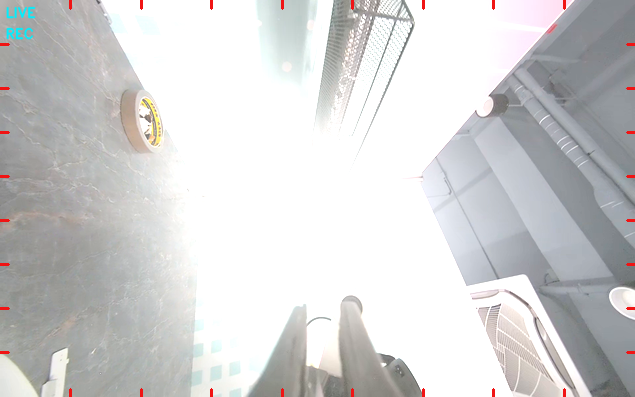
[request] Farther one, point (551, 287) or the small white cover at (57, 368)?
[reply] point (551, 287)
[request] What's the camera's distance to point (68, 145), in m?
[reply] 0.246
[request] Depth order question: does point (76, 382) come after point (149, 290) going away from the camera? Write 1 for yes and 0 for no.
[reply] 0
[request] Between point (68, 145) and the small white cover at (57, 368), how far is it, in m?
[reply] 0.210
